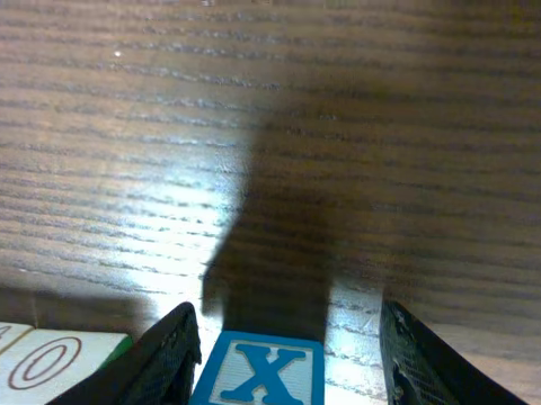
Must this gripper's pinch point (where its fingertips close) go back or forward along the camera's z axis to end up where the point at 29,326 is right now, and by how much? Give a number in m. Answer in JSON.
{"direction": "forward", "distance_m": 0.018}

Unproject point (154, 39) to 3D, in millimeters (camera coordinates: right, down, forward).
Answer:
(-28, -39, 88)

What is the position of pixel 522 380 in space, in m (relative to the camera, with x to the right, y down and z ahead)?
(0.069, 0.049, 0.096)

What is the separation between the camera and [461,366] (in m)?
0.062

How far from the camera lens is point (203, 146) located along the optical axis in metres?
0.093

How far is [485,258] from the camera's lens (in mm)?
89

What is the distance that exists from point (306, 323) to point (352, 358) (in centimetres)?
1.7

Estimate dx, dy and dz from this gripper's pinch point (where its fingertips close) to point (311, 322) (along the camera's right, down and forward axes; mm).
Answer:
(8, -1, 6)

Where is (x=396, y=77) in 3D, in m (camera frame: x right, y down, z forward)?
(0.029, -0.029, 0.082)

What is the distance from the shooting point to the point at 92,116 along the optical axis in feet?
0.311

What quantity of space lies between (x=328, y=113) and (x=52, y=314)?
0.331 feet

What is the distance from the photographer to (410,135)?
0.085m

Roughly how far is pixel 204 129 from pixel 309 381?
0.065 meters

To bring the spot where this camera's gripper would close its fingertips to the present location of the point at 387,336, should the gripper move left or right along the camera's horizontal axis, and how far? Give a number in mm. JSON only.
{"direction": "right", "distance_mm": 25}

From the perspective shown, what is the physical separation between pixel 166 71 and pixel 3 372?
86 mm

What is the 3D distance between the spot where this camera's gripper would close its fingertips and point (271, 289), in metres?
0.012

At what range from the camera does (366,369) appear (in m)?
0.102

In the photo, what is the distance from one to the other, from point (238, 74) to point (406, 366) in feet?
0.247

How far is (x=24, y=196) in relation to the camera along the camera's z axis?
10.4 cm

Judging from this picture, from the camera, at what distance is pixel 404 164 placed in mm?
87

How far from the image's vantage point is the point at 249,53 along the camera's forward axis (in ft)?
0.280
